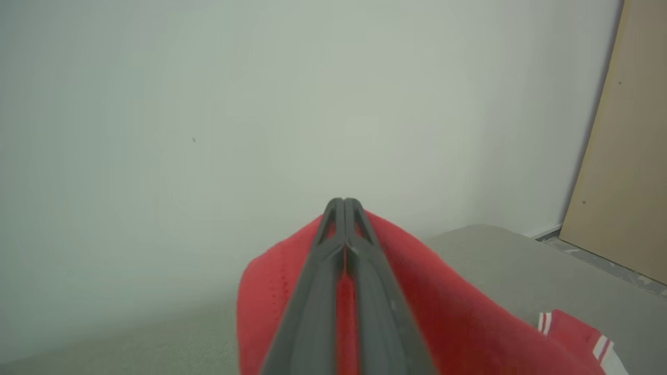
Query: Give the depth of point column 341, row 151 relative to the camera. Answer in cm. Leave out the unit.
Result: 60.5
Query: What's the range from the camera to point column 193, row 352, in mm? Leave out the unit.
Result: 310
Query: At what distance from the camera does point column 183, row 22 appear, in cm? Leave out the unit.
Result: 41.0
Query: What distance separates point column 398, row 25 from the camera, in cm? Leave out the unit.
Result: 57.2
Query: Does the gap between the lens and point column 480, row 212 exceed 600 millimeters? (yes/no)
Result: yes
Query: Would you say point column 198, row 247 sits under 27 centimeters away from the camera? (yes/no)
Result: no
